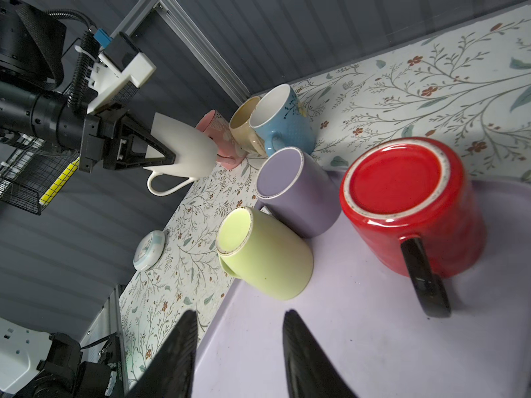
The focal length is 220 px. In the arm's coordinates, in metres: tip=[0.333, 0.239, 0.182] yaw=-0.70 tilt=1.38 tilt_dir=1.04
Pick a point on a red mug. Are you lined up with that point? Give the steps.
Red mug: at (410, 206)
Where the gripper would land if it went straight down: (373, 388)
Error right in the picture ~ 0.086 m
Error up in the picture ~ 0.070 m
Picture right, in the arm's axes = (cos(yaw), sin(yaw)) = (cos(-0.70), sin(-0.70)) = (0.765, -0.644)
Picture up, in the arm's axes = (-sin(yaw), cos(yaw)) = (0.644, 0.765)
Move = error right * picture right + error up * picture up = 0.086 * (0.765, -0.644) + 0.070 * (0.644, 0.765) = (0.111, -0.002) m
Goal = tip + move = (0.333, 0.239) + (0.111, -0.002) = (0.444, 0.237) m
Length of the move = sqrt(0.111**2 + (-0.002)**2) = 0.111 m
Lined up (within 0.02 m)? 0.111 >= 0.02, so no
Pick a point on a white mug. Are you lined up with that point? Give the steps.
White mug: at (193, 147)
Where the gripper would land if it went straight down: (373, 388)
Error right in the picture ~ -0.096 m
Error up in the picture ~ 0.257 m
Picture right, in the arm's axes = (cos(yaw), sin(yaw)) = (cos(-0.70), sin(-0.70)) = (0.765, -0.644)
Picture up, in the arm's axes = (-sin(yaw), cos(yaw)) = (0.644, 0.765)
Move = error right * picture right + error up * picture up = -0.096 * (0.765, -0.644) + 0.257 * (0.644, 0.765) = (0.092, 0.258) m
Goal = tip + move = (0.333, 0.239) + (0.092, 0.258) = (0.425, 0.497) m
Length of the move = sqrt(0.092**2 + 0.258**2) = 0.274 m
Lined up (within 0.02 m)? 0.274 >= 0.02, so no
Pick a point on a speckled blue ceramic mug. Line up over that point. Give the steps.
Speckled blue ceramic mug: at (279, 120)
Where the gripper would land if it went straight down: (373, 388)
Error right in the picture ~ 0.021 m (measured parallel to the ground, though from here the point appears left of the landing spot)
Error up in the picture ~ 0.276 m
Picture right, in the arm's axes = (cos(yaw), sin(yaw)) = (cos(-0.70), sin(-0.70)) = (0.765, -0.644)
Picture up, in the arm's axes = (-sin(yaw), cos(yaw)) = (0.644, 0.765)
Move = error right * picture right + error up * picture up = 0.021 * (0.765, -0.644) + 0.276 * (0.644, 0.765) = (0.194, 0.198) m
Goal = tip + move = (0.333, 0.239) + (0.194, 0.198) = (0.527, 0.437) m
Length of the move = sqrt(0.194**2 + 0.198**2) = 0.277 m
Lined up to begin with (within 0.02 m)? 0.277 >= 0.02, so no
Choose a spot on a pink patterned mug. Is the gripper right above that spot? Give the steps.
Pink patterned mug: at (213, 125)
Where the gripper would land if it went straight down: (373, 388)
Error right in the picture ~ -0.116 m
Error up in the picture ~ 0.422 m
Picture right, in the arm's axes = (cos(yaw), sin(yaw)) = (cos(-0.70), sin(-0.70)) = (0.765, -0.644)
Picture up, in the arm's axes = (-sin(yaw), cos(yaw)) = (0.644, 0.765)
Move = error right * picture right + error up * picture up = -0.116 * (0.765, -0.644) + 0.422 * (0.644, 0.765) = (0.183, 0.398) m
Goal = tip + move = (0.333, 0.239) + (0.183, 0.398) = (0.516, 0.637) m
Length of the move = sqrt(0.183**2 + 0.398**2) = 0.438 m
Lined up (within 0.02 m)? 0.438 >= 0.02, so no
